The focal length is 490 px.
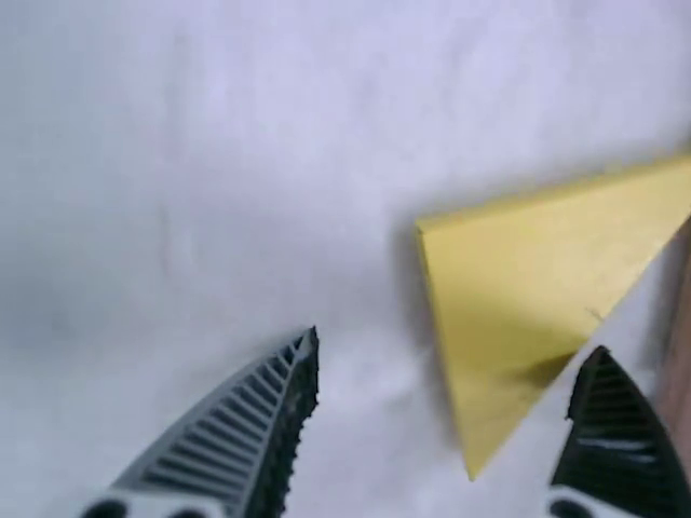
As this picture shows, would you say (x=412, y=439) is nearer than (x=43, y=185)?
No

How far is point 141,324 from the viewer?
12.3cm

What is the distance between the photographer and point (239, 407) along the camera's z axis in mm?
97

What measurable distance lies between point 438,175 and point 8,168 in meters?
0.099

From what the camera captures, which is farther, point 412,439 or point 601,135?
point 412,439

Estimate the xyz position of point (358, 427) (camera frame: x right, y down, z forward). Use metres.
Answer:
(0.004, 0.046, 0.133)

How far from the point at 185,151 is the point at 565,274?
3.61 inches

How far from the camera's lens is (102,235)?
0.116 meters

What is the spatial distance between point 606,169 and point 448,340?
0.054 meters

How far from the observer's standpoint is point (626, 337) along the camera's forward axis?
12.6 centimetres

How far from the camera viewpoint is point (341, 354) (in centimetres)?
12.7

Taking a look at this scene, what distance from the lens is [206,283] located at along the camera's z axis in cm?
12.1

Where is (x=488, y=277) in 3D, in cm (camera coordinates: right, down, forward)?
(3.3, 0.4, 11.3)

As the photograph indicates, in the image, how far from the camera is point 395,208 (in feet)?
0.380

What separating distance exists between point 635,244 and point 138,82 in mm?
116

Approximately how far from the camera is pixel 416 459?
5.37 inches

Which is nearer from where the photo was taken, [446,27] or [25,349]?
[446,27]

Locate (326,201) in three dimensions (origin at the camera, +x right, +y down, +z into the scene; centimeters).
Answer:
(-0.4, -1.4, 11.5)

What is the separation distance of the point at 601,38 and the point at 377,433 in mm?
110

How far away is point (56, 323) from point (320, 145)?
8.0cm

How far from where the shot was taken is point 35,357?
12.6 centimetres
